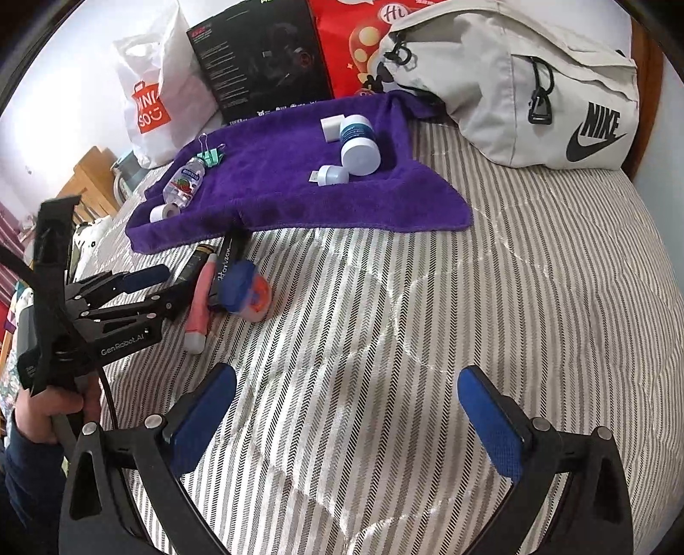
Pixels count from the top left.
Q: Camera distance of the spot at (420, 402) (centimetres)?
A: The spot at (420, 402) sits about 13.1cm away.
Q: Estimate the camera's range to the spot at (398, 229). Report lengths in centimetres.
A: Estimated at 19.5cm.
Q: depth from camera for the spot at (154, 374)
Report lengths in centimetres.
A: Maybe 17.2cm.
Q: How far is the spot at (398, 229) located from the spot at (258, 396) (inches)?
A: About 6.1in apart.
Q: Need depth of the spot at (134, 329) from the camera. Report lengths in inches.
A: It's about 5.3in away.
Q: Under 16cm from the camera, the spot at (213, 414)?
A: yes
